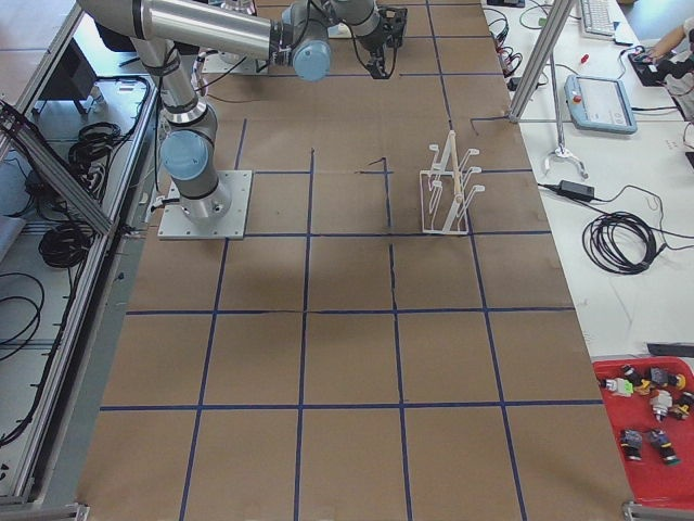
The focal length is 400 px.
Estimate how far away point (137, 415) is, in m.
0.94
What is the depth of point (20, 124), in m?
1.43
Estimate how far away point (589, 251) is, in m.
1.23
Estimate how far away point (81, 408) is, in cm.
170.4
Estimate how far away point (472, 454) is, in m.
0.89
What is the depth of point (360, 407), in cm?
94.2
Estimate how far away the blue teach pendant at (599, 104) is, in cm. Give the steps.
Edges: (567, 100), (631, 107)
Actual span ≈ 23.8 cm
Span in pixels = sqrt((631 - 567)^2 + (107 - 100)^2) = 64 px
Distance from the camera = focal length * actual span / span in pixels = 400 * 23.8 / 64 = 148.8 cm
